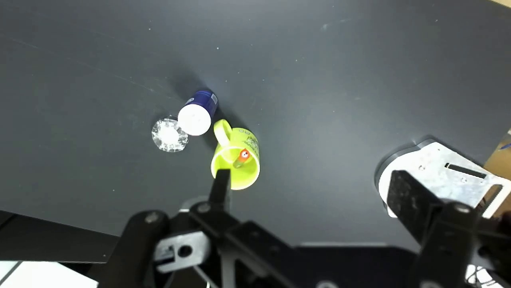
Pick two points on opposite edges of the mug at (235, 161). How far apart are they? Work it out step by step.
Actual span ≈ 12.2 cm
Edge pixels: (233, 190), (238, 127)
Span in pixels = √((238 − 233)² + (190 − 127)²) = 63 px
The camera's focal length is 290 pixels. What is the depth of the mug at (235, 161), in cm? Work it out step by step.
Depth = focal length × actual span ÷ span in pixels = 290 × 12.2 ÷ 63 = 56.2 cm
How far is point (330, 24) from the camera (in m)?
0.513
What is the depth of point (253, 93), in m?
0.563
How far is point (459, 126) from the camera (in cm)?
59.7
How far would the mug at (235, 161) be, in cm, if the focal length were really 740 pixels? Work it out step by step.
Depth = focal length × actual span ÷ span in pixels = 740 × 12.2 ÷ 63 = 143.3 cm
